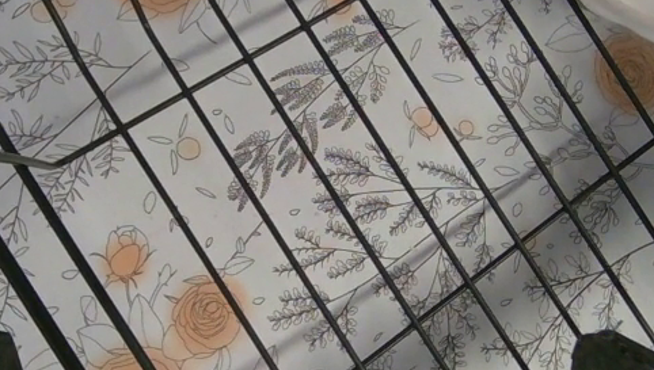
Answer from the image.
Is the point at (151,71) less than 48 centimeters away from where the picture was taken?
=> yes
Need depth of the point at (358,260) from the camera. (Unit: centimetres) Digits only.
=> 24.3
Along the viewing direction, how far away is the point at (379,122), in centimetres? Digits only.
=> 24.8
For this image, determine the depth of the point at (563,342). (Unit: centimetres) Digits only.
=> 26.4
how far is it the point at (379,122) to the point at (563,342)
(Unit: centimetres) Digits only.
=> 12.4
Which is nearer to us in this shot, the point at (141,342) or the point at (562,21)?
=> point at (141,342)
